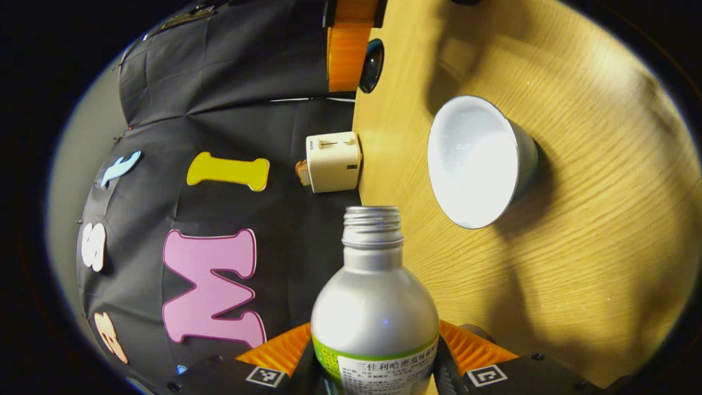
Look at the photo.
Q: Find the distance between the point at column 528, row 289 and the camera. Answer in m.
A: Its depth is about 0.102 m.
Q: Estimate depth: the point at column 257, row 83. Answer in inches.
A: Somewhere near 24.3 in.
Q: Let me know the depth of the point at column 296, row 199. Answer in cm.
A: 65.2 cm, roughly.
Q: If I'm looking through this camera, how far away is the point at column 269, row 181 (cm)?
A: Roughly 64.6 cm from the viewpoint.
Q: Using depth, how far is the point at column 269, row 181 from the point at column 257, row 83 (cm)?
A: ~39.9 cm
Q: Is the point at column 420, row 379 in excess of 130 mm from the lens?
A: no
